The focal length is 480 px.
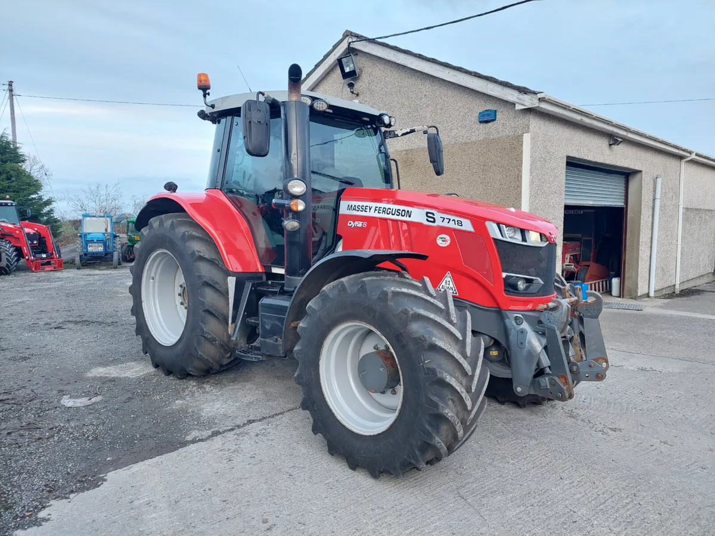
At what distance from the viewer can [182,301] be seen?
4.61m

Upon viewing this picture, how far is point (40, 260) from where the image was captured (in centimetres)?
1401

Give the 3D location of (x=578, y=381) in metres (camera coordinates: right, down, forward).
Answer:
(1.35, 0.69, 2.92)

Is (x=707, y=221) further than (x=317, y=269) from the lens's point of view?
Yes

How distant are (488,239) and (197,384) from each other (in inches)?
110

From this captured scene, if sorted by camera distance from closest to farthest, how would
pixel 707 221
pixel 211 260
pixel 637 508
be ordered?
pixel 637 508 → pixel 211 260 → pixel 707 221

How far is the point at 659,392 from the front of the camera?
13.7ft

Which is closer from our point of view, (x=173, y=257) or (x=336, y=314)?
(x=336, y=314)

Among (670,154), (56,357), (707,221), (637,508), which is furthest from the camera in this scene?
(707,221)

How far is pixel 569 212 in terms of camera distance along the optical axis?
10.0 meters

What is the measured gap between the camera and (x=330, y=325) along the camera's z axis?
2801mm

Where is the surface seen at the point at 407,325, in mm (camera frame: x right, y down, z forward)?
(257, 299, 2467)

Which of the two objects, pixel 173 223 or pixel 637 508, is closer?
pixel 637 508

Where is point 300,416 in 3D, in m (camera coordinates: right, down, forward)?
(-0.42, 1.09, 3.50)

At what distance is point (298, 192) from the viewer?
3.29 m

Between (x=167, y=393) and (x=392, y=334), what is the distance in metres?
2.37

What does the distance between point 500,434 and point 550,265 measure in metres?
1.19

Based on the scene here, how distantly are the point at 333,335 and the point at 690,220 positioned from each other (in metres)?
11.9

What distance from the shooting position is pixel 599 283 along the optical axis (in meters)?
9.94

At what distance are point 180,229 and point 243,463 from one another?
2102 millimetres

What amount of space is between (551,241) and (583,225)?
25.8ft

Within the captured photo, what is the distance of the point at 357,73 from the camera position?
29.4ft

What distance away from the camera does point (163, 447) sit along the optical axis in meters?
3.05
